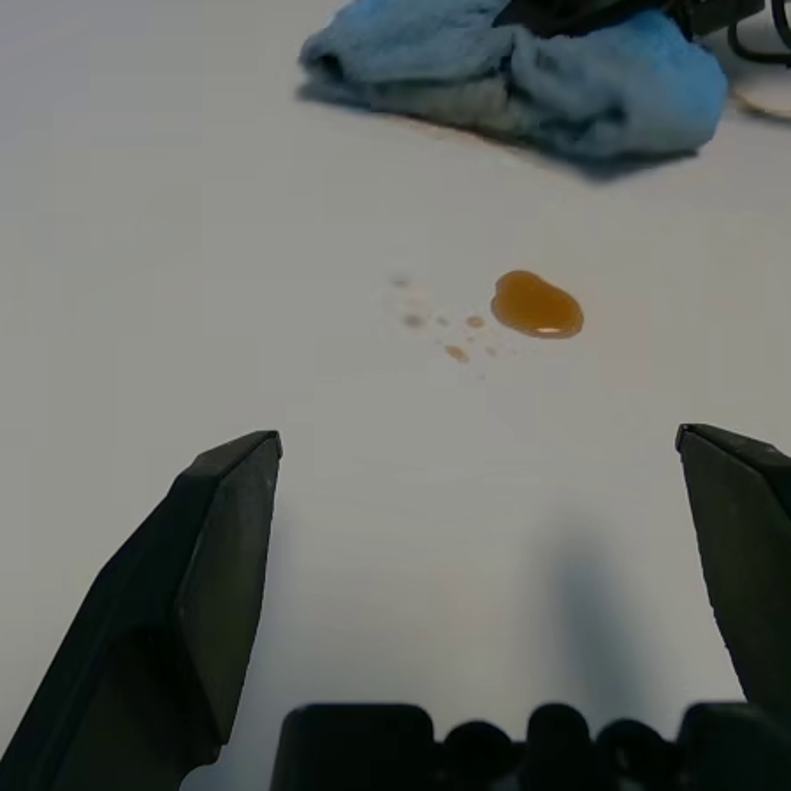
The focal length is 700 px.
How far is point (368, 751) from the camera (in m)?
0.065
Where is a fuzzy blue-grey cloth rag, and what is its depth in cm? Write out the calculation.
Location: (628, 88)
Opposite edges: (302, 63), (725, 93)
Span in pixels = √((725 − 302)² + (93 − 63)²) = 424 px
Actual span ≈ 17.5 cm
Depth = focal length × actual span ÷ span in pixels = 700 × 17.5 ÷ 424 = 28.9 cm
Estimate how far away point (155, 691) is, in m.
0.075
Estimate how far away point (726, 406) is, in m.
0.210
